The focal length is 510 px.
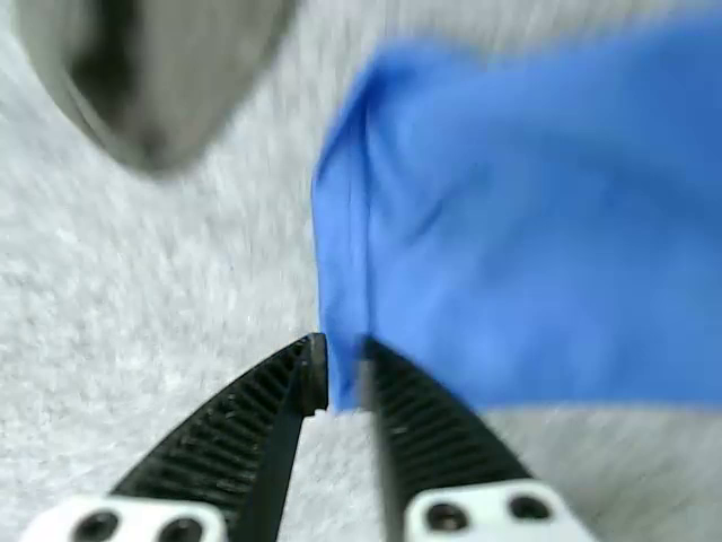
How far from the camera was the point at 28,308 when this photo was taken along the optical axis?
0.205m

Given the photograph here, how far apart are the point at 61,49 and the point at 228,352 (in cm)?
11.7

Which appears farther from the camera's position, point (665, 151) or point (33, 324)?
point (33, 324)

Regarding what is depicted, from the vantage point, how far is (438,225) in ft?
0.566

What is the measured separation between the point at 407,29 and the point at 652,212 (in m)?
0.101

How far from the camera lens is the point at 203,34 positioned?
16.8 centimetres

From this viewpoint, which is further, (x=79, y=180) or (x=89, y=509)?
(x=79, y=180)

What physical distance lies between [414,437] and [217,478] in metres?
0.034

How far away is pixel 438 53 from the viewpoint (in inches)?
6.41

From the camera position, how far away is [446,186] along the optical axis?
0.554 ft

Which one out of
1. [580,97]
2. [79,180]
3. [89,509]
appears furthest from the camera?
[79,180]

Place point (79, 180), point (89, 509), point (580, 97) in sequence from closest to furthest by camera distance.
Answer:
point (89, 509) → point (580, 97) → point (79, 180)

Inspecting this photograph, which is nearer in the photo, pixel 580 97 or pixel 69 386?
pixel 580 97

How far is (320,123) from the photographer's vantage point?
17.5 cm

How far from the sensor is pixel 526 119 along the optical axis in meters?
0.164

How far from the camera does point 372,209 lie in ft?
0.565

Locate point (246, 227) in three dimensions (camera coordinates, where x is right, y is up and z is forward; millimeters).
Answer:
(-37, 14, 188)

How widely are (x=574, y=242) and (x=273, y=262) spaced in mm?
107

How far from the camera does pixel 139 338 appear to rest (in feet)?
0.672

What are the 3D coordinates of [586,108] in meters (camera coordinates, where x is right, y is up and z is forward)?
(0.075, 0.049, 0.162)

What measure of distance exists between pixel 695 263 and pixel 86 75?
20.7 centimetres

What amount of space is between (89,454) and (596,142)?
23.3 centimetres

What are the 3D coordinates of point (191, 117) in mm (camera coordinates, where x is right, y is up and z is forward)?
(-53, 50, 175)
